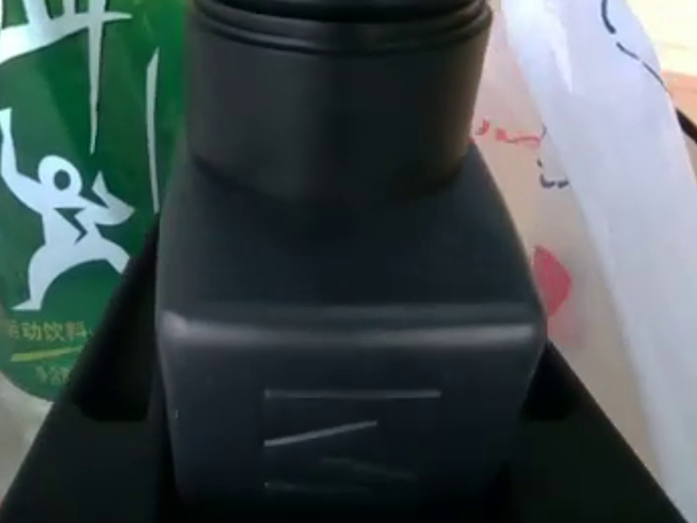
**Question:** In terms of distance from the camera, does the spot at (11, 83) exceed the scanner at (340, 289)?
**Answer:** Yes

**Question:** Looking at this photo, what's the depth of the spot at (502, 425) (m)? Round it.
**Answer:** 0.07 meters

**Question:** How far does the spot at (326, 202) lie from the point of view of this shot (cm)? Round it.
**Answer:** 7 centimeters

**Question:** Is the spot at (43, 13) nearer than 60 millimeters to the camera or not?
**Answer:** No

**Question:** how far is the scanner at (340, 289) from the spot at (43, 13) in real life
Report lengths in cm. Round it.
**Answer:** 9 centimeters

